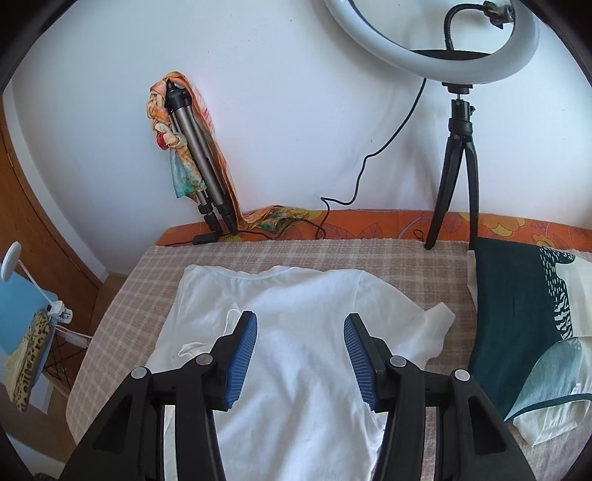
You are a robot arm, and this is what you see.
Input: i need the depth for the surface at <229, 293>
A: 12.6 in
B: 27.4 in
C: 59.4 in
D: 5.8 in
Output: A: 12.6 in
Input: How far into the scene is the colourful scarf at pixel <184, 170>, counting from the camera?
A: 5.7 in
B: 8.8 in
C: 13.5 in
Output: C: 13.5 in
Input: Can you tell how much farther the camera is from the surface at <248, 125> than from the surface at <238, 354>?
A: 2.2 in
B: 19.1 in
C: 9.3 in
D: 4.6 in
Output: C: 9.3 in
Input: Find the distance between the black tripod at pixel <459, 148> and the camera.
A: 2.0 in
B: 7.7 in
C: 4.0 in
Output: B: 7.7 in
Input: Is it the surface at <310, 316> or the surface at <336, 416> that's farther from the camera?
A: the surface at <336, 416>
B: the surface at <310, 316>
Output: B: the surface at <310, 316>
